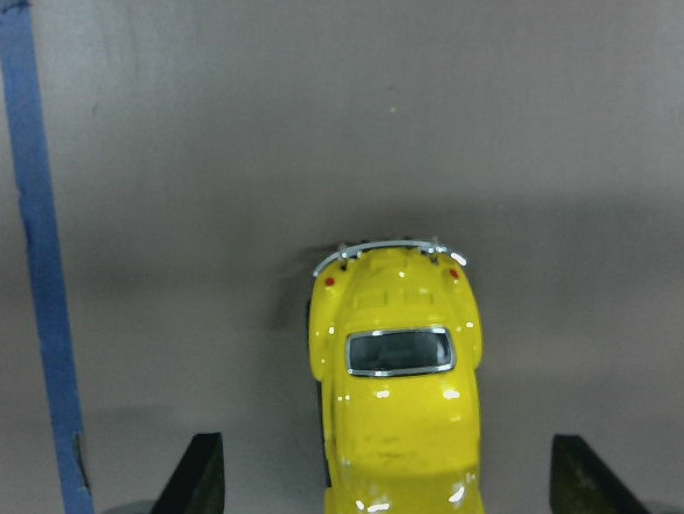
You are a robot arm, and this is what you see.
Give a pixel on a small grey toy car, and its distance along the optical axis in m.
no small grey toy car visible
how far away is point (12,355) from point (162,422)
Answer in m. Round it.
0.05
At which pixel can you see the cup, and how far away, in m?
not in frame
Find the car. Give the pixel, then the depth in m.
(395,381), 0.13m
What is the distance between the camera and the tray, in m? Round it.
not in view
